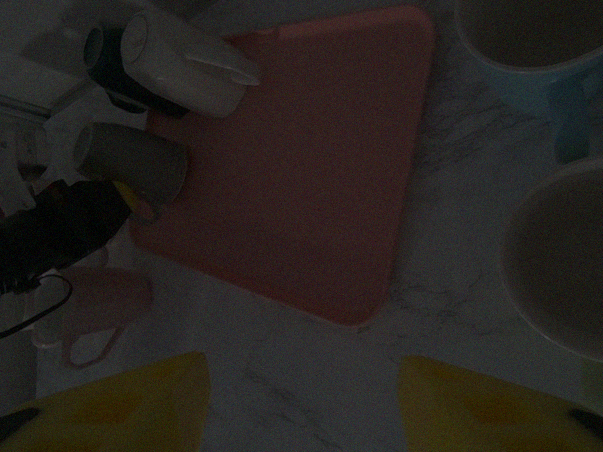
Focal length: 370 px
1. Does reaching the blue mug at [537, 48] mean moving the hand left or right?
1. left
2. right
2
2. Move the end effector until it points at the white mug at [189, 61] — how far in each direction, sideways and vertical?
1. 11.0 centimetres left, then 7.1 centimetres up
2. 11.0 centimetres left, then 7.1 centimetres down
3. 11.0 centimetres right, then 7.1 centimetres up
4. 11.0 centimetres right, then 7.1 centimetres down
1
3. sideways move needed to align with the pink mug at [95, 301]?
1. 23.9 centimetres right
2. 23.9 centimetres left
2
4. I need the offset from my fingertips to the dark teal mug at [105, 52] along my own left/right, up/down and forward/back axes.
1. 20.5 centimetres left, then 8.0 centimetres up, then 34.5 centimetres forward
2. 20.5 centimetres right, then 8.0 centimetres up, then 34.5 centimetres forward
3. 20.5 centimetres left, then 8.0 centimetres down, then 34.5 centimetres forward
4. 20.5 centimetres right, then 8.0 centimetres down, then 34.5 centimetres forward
1
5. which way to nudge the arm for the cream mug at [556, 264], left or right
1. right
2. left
1
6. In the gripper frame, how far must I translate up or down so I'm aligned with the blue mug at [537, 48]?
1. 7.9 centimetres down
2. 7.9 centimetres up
2
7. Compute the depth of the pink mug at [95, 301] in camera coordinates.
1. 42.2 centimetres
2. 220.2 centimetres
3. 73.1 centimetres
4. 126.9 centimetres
1
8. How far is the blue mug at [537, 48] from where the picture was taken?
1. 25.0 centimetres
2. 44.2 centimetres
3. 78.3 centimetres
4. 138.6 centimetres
1
